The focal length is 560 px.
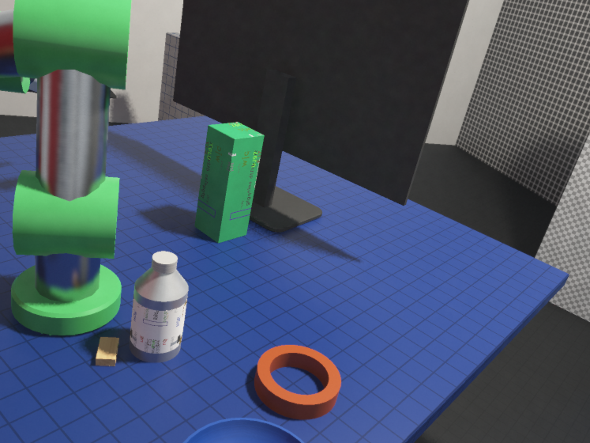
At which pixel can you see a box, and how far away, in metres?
(227, 180), 0.952 metres

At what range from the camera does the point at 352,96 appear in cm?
99.7

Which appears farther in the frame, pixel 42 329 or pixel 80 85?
pixel 42 329

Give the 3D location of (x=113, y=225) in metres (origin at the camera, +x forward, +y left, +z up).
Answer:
(0.676, 0.221, -0.005)

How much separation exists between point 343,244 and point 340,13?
1.399 ft

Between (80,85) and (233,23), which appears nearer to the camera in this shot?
(80,85)

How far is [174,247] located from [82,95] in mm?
387

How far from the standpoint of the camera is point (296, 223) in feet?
3.682

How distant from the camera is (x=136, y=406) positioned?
63.5cm

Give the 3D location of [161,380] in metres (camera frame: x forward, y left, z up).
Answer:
(0.678, 0.162, -0.193)

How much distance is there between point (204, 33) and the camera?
1180mm

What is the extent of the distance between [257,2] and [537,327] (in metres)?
1.706

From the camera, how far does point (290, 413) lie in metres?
0.664

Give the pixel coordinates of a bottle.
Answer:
[159, 310]

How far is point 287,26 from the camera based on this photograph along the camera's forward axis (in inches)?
41.22

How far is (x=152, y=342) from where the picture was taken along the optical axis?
688 millimetres

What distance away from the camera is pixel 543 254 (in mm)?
2344

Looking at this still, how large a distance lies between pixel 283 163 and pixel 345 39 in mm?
510

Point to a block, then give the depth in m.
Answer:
[107, 351], 0.687 m

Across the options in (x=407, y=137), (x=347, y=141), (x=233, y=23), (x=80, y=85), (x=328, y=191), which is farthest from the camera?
(x=328, y=191)
